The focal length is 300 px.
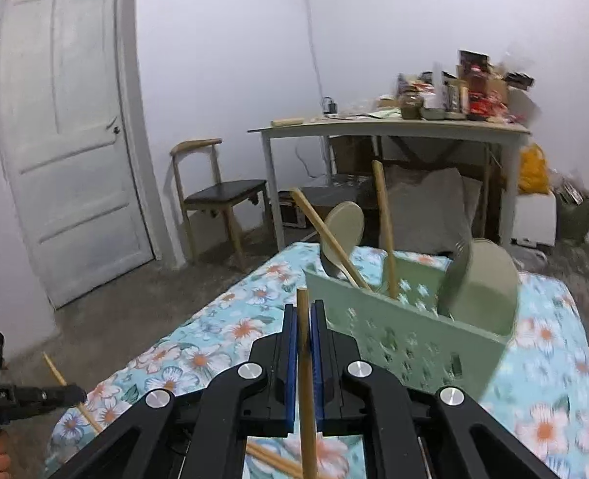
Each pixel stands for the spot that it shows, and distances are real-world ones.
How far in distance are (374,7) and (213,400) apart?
8.768 feet

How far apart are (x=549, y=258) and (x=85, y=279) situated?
106.51 inches

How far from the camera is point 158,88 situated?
139.2 centimetres

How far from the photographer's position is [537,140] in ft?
4.808

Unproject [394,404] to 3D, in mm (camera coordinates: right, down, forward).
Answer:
(25, 41, 63)

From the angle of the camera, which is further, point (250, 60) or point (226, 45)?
point (250, 60)

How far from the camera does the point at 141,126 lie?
4.658ft

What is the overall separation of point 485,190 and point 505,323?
1.563 meters

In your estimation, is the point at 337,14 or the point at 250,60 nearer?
the point at 250,60

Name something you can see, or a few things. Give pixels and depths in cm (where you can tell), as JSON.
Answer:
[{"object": "thin wooden utensil handle", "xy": [306, 405], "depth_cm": 10.6}, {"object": "chair", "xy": [218, 196], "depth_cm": 147.6}, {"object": "cluttered table", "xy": [392, 128], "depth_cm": 96.7}, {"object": "white door", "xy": [67, 133], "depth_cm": 124.2}, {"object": "green perforated basket", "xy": [407, 342], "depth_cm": 20.7}, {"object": "floral cloth", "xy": [548, 405]}]

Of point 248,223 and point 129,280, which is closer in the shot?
point 129,280

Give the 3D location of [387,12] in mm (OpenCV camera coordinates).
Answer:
(721, -1791, 1774)

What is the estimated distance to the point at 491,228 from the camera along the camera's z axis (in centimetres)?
148.6

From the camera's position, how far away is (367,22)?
1.919 metres

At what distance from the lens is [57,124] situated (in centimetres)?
117.3

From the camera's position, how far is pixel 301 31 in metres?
2.171

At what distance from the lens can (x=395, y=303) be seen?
204mm

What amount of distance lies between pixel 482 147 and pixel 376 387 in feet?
6.385
